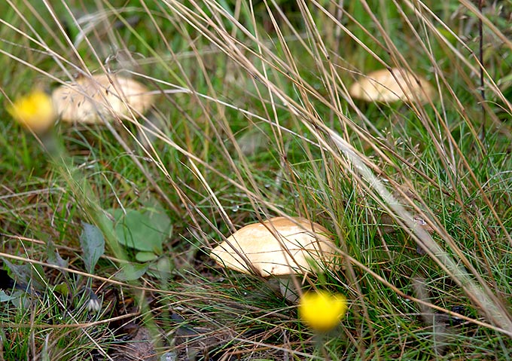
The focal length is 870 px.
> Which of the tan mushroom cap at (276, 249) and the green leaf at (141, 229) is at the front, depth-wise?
tan mushroom cap
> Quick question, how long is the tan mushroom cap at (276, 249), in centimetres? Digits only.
7.3
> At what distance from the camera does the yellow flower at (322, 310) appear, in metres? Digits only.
0.435
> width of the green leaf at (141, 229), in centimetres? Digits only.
4.0
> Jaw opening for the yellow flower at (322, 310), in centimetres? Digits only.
2.4
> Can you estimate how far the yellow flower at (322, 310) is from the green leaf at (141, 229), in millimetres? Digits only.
232
